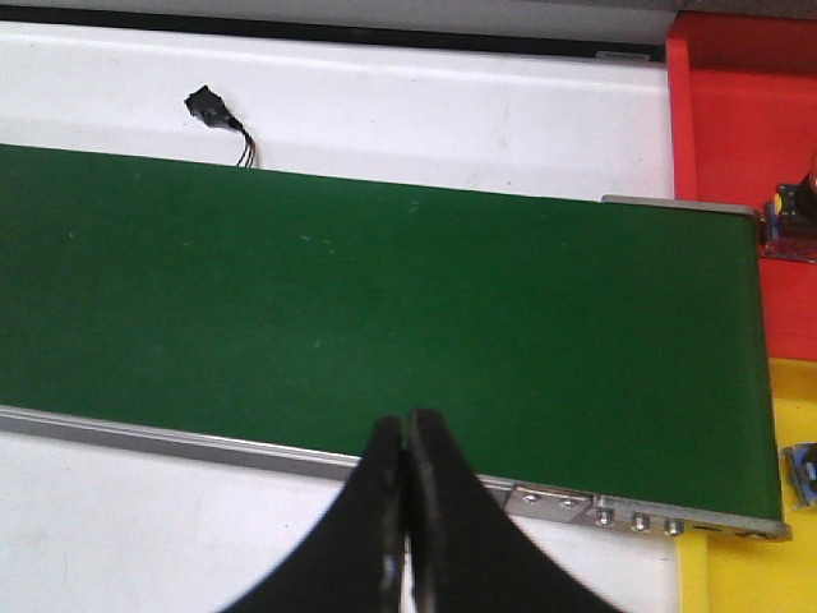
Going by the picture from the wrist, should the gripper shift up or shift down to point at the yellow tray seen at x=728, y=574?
Down

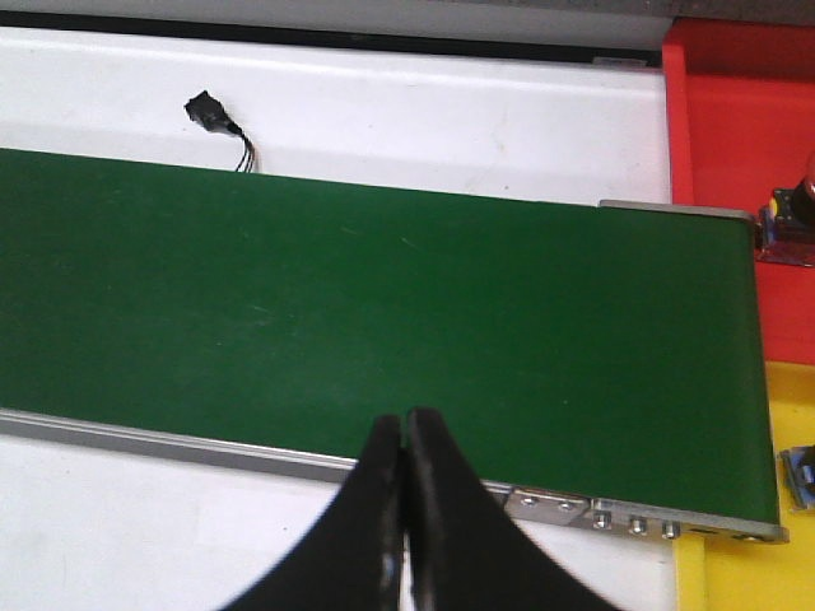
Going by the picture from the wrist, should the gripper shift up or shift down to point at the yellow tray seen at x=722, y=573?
Down

